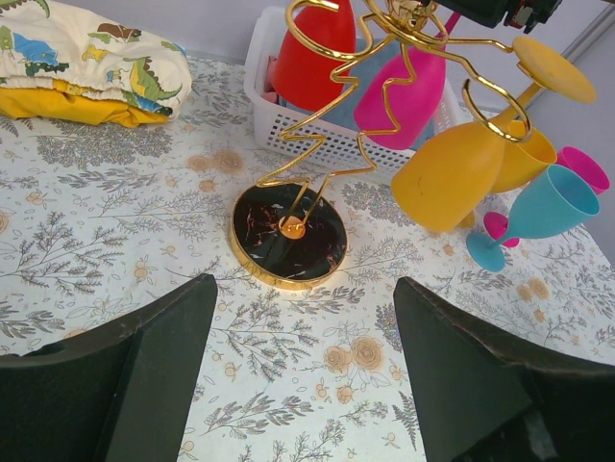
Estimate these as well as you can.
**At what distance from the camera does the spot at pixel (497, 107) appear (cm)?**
94.5 cm

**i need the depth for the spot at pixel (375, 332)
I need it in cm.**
45.9 cm

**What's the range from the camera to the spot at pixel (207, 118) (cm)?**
55.6 cm

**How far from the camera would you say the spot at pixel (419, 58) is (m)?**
0.372 m

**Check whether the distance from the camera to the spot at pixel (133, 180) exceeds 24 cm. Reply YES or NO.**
YES

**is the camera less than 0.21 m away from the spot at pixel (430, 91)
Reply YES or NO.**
NO

